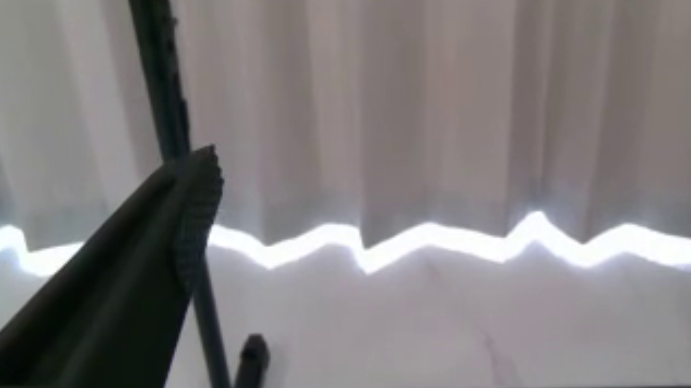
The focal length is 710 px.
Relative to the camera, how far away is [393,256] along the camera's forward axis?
1.327 metres

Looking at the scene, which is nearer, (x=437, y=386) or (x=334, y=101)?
(x=437, y=386)

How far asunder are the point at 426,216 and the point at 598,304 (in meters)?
0.367

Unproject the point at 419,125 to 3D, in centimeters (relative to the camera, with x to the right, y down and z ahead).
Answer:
(13.5, -12.1, 126.4)

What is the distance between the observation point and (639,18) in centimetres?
112.8

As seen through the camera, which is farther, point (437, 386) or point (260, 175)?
point (260, 175)

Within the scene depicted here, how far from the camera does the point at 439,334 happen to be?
1.149 m

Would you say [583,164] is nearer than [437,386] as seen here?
No

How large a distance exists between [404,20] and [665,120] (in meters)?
0.503

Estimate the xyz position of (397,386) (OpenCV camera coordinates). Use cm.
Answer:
(8.1, 29.1, 106.2)

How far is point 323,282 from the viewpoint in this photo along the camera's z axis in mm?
1268

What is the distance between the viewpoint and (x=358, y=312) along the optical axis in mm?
1200

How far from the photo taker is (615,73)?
1.177 m

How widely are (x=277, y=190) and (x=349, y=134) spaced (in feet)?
0.619

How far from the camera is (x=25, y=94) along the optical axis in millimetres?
1250

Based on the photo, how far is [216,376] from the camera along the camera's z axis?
35.09 inches

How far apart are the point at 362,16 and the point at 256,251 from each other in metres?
0.483

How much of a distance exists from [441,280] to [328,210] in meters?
0.271

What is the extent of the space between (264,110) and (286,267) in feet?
0.933

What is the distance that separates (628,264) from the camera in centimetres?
127.4

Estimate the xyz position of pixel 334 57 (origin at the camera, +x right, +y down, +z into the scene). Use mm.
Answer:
(-15, -230, 1218)
